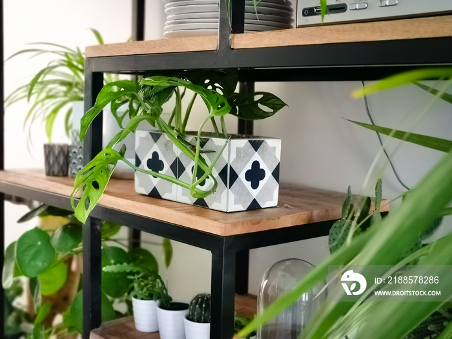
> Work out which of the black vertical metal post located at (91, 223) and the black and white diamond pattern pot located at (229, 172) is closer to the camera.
the black and white diamond pattern pot
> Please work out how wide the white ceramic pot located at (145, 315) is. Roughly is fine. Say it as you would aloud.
five centimetres
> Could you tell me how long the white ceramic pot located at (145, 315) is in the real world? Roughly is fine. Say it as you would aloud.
seven centimetres
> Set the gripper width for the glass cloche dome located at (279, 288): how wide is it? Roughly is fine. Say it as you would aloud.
twelve centimetres
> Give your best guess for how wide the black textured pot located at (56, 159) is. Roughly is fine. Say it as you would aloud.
seven centimetres
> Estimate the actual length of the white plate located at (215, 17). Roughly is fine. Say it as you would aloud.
twenty-three centimetres
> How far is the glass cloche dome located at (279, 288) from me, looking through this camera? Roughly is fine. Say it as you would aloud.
one hundred fifty-two centimetres
